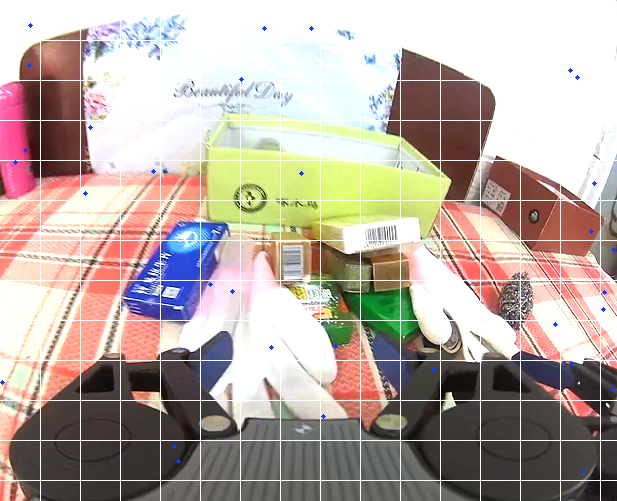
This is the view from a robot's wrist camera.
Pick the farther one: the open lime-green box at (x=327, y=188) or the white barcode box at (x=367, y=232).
open lime-green box

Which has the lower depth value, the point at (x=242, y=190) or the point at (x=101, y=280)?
point at (x=101, y=280)

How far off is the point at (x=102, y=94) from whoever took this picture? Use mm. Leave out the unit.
328

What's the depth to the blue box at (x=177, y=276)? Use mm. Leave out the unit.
219

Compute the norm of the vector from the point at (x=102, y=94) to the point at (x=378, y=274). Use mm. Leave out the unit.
458

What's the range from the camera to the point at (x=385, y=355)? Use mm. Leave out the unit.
121

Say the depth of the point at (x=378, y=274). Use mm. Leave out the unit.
236

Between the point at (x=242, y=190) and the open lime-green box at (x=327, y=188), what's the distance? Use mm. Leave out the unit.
90

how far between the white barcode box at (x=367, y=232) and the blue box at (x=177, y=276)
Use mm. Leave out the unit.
151

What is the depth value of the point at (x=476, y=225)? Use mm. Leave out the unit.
445

